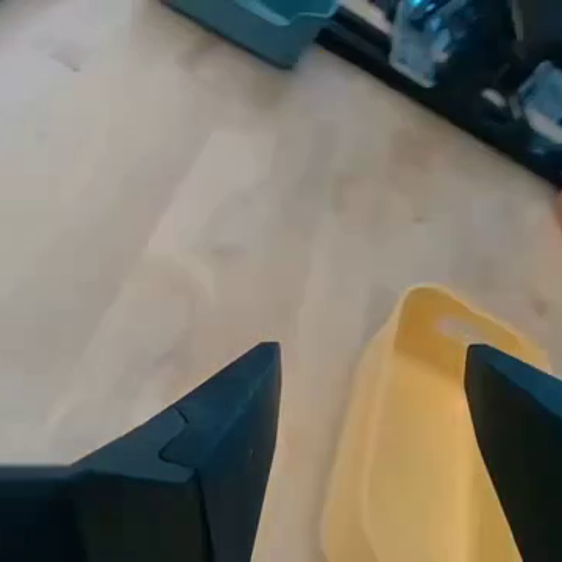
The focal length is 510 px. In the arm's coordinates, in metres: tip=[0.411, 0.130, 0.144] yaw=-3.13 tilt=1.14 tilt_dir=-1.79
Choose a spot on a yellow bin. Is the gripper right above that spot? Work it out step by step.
Yellow bin: pixel (411, 509)
Going straight down, the gripper lands at: (194, 547)
Error right in the image ≈ 0.108 m
Error up in the image ≈ 0.031 m
Image right, in the arm's axes = (cos(yaw), sin(yaw)) = (cos(-3.13), sin(-3.13)) = (-1.000, -0.012)
Image up, in the arm's axes = (-sin(yaw), cos(yaw)) = (0.012, -1.000)
Move = error right · image right + error up · image up = 0.108 · (-1.000, -0.012) + 0.031 · (0.012, -1.000) = (-0.108, -0.032) m
New position = tip + move = (0.411, 0.130) + (-0.108, -0.032) = (0.303, 0.098) m
Length of the move = √((-0.108)² + (-0.032)²) = 0.113 m
Lined up (within 0.02 m)? 0.113 ≥ 0.02, so no
